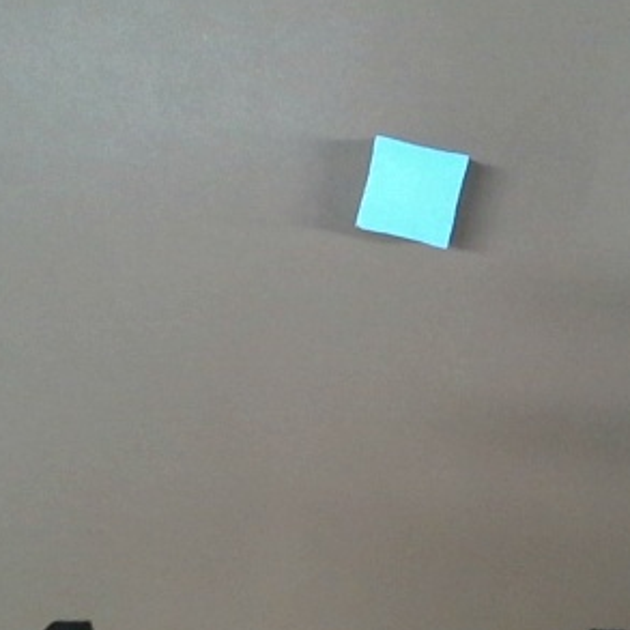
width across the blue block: 5.6 cm
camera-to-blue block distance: 51.8 cm
